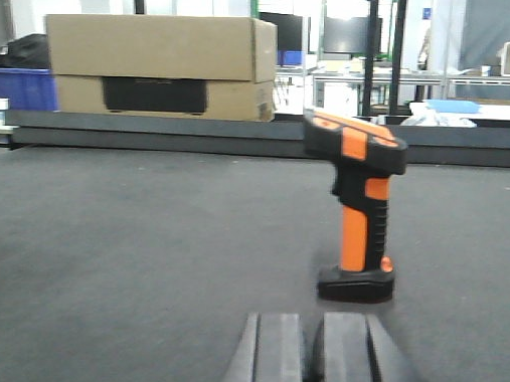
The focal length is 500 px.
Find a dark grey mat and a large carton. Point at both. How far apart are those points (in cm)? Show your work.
Dark grey mat: pixel (140, 292), depth ≈ 51.3 cm
Large carton: pixel (155, 65), depth ≈ 113.1 cm
Gap across the image ≈ 45.4 cm
Depth gap = 113.1 - 51.3 = 61.8 cm
Straight-line distance = sqrt(gap across the image^2 + depth gap^2) = sqrt(45.4^2 + 61.8^2) = 76.7 cm
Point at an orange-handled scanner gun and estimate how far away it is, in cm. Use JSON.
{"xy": [359, 216], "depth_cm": 47.4}
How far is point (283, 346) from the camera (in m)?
0.098
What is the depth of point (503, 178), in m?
0.968
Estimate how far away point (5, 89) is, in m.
1.837
